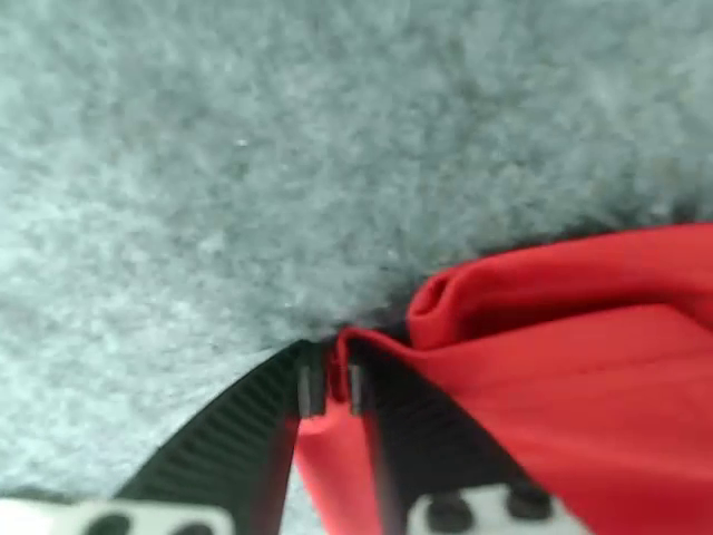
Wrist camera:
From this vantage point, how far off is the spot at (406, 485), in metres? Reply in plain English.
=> The spot at (406, 485) sits 0.084 m from the camera.
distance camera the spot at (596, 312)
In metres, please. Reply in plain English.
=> The spot at (596, 312) appears at a camera distance of 0.114 m.
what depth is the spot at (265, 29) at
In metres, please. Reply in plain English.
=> Along the camera's viewing axis, the spot at (265, 29) is 0.085 m out.
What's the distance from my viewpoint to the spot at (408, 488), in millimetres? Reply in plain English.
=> The spot at (408, 488) has a depth from the camera of 83 mm.
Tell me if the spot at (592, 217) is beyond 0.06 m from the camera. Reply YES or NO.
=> YES
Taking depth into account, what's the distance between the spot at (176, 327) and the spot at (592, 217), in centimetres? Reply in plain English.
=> Going straight from the spot at (176, 327) to the spot at (592, 217) covers 9.8 cm.
